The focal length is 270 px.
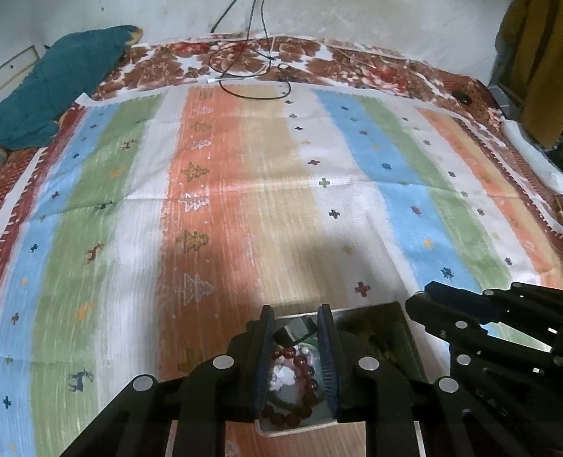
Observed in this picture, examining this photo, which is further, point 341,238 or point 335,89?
point 335,89

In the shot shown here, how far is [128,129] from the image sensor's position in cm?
44.7

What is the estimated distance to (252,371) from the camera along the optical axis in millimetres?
72

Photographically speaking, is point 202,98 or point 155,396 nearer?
point 155,396

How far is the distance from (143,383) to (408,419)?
0.240 ft

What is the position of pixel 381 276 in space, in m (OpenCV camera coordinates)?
(0.122, 0.058, 0.302)

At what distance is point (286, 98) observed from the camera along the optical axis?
22.60 inches

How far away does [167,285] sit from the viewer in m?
0.260

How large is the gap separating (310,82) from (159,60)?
49.3 centimetres

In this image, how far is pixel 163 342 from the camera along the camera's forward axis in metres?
0.218

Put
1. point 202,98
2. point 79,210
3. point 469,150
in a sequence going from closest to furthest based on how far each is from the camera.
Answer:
point 79,210, point 202,98, point 469,150

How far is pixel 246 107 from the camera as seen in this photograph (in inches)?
20.52

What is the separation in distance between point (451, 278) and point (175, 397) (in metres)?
0.362

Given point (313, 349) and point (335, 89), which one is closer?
point (313, 349)

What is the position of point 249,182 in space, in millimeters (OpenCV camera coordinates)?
(-46, -67, 378)

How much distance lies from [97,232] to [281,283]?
0.253 meters

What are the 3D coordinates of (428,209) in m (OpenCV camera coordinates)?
(0.242, -0.036, 0.390)

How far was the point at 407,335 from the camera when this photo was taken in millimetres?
199

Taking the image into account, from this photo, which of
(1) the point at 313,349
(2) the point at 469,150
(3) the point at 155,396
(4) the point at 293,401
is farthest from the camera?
(2) the point at 469,150

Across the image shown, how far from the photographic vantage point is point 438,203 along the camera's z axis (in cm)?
40.6

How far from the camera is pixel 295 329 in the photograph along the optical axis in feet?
0.364

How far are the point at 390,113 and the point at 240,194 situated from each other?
50.3 cm

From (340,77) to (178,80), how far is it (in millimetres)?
479
